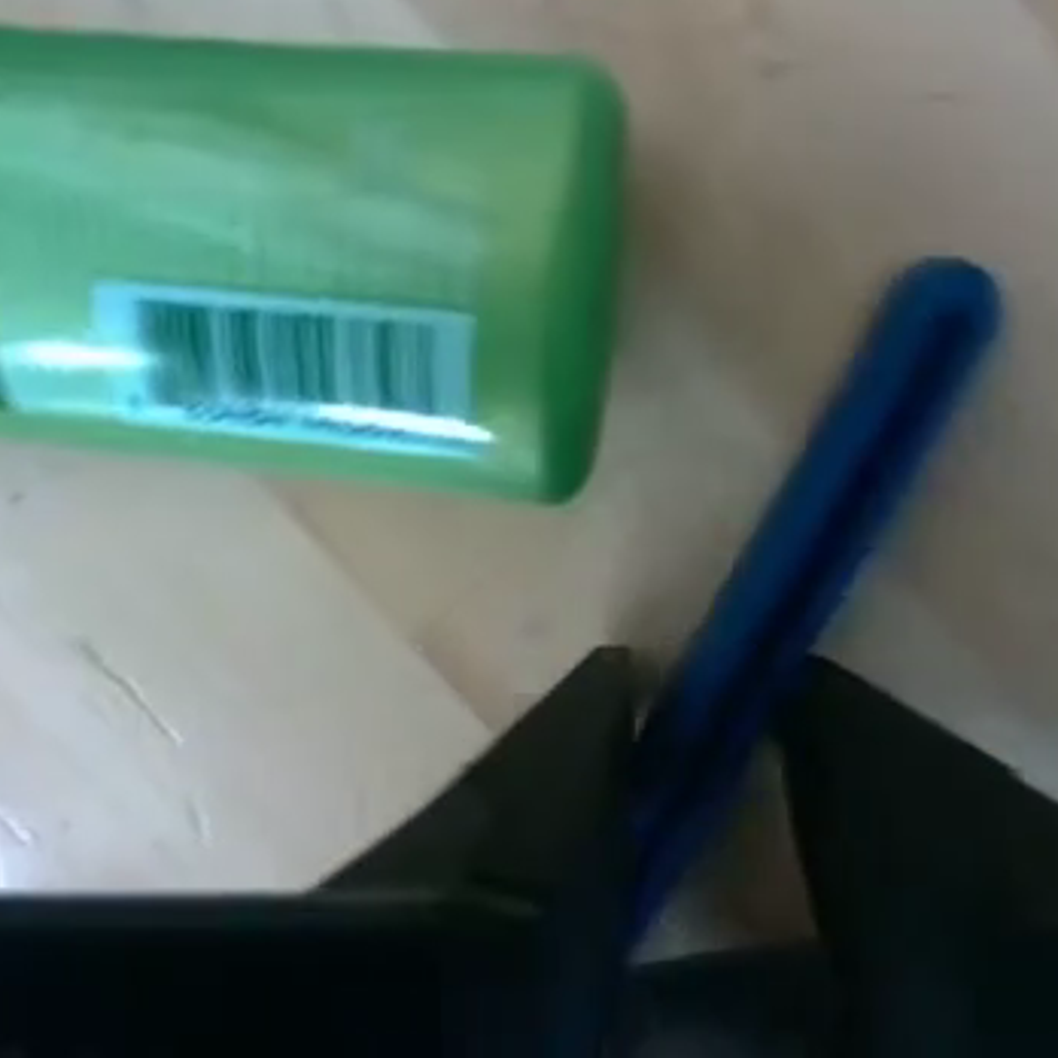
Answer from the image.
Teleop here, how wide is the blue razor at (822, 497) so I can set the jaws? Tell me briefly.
It's about 0.011 m across.
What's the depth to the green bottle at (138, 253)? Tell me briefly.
0.074 m from the camera.
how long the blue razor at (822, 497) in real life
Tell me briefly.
Approximately 0.067 m.
